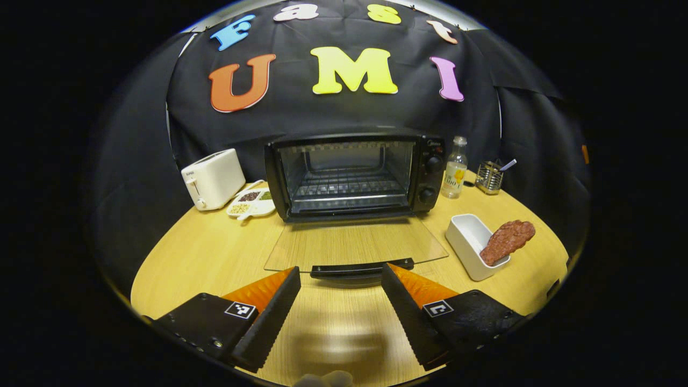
Give me the depth of the smooth white dish located at x=468, y=242. Use centimeters. A rough figure will do. Number only. 20
What is the depth value of the surface at x=480, y=259? Use centimeters. A rough figure will do. Number only. 17
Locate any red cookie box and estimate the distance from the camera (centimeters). Can't see any red cookie box
Find the door handle. Give the pixel, then the depth in centimeters. x=361, y=268, 20 centimeters
I'd like the distance from the camera to the surface at x=228, y=301. Use centimeters. A rough figure will do. Number only. 6
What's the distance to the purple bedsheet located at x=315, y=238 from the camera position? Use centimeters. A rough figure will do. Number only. Not found
